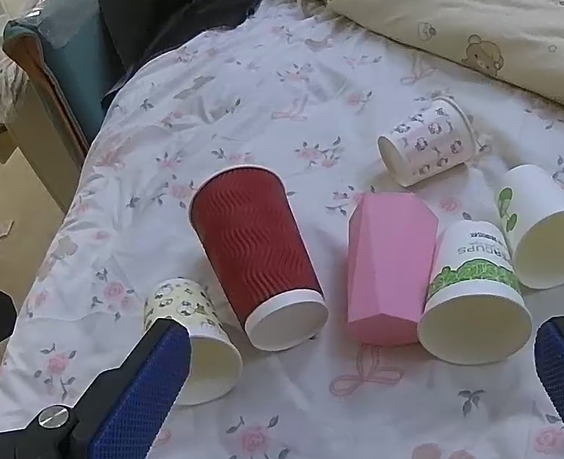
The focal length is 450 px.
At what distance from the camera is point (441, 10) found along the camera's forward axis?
0.505 metres

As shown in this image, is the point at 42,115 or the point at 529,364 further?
the point at 42,115

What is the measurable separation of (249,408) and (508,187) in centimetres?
25.4

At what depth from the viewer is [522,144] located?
37.8 cm

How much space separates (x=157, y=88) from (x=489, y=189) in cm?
50.7

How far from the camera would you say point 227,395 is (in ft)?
1.030

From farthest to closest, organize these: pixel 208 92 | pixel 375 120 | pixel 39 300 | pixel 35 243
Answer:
1. pixel 35 243
2. pixel 208 92
3. pixel 375 120
4. pixel 39 300

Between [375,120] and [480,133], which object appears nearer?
[480,133]

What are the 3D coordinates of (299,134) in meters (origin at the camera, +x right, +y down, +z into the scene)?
(0.019, -0.109, 0.512)

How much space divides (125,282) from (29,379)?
0.445 ft

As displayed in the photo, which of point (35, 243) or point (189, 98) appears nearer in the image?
point (189, 98)

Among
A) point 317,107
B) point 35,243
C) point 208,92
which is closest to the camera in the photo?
point 317,107

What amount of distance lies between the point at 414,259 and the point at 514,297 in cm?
7.4

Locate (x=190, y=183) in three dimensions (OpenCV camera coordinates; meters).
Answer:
(-0.103, -0.050, 0.490)

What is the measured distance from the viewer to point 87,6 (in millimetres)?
606

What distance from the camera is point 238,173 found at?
35.9 cm

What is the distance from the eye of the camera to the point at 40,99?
1.992ft

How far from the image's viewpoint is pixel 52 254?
17.80 inches

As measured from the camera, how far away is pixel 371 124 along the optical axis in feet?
1.607

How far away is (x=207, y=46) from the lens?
0.737m

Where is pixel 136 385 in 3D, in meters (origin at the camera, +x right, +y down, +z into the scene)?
(-0.034, 0.035, 0.095)

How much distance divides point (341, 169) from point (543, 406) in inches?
11.75

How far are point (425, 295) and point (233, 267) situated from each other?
0.136m
